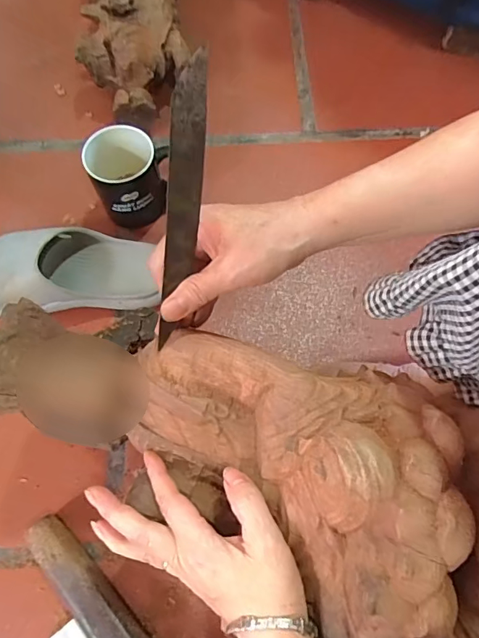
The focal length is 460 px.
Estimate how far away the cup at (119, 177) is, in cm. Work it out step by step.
Edge pixels: (125, 124), (125, 229)
Actual size parallel to the image plane ≈ 12.5 cm
Apparent size = 229 - 124 = 105 px
Depth = focal length × actual size / apparent size = 460 × 12.5 / 105 = 54.8 cm
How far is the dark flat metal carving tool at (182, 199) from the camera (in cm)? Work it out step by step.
Edge pixels: (190, 58), (174, 330)
Actual size parallel to the image plane ≈ 17.4 cm
Apparent size = √((190 - 174)² + (330 - 58)²) = 272 px
Depth = focal length × actual size / apparent size = 460 × 17.4 / 272 = 29.4 cm
